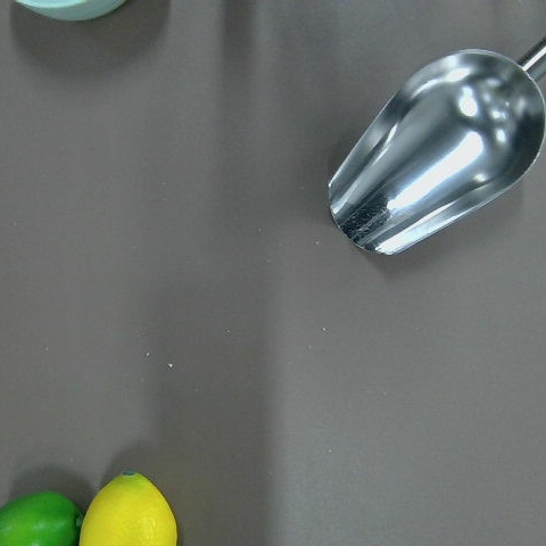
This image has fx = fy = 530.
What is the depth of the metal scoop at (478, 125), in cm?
35.0
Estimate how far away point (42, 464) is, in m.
0.408
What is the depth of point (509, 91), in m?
0.339
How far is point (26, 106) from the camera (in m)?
0.425
